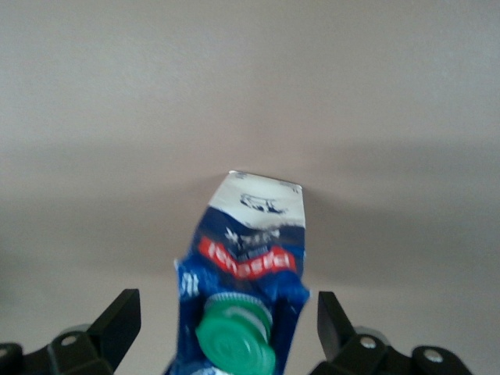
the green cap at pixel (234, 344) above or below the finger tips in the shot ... below
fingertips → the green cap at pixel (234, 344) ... 1.9 inches
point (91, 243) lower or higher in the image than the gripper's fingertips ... higher
